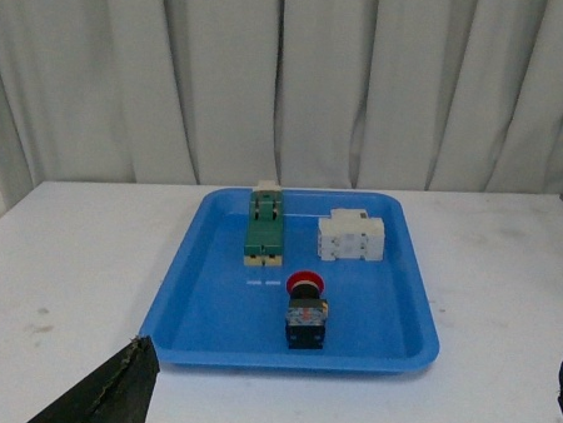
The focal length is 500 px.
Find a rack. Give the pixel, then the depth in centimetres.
I can't spot any rack.
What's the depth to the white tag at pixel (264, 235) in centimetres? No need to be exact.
I can't spot any white tag.
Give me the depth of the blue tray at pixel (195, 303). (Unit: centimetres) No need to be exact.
53 centimetres
